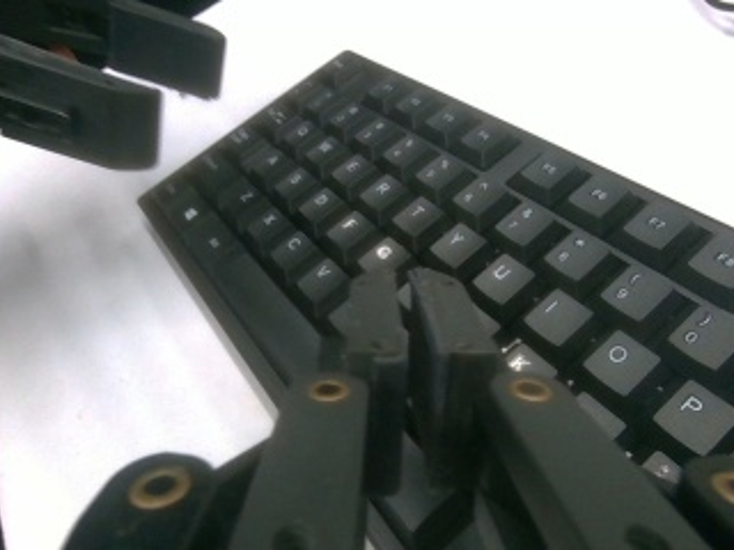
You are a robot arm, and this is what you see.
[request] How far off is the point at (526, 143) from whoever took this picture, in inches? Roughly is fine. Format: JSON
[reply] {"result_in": 7}
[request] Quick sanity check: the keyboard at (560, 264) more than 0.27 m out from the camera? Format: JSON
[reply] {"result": false}
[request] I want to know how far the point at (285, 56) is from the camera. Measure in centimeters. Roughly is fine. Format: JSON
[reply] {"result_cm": 29}
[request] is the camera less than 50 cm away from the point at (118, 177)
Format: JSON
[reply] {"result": true}
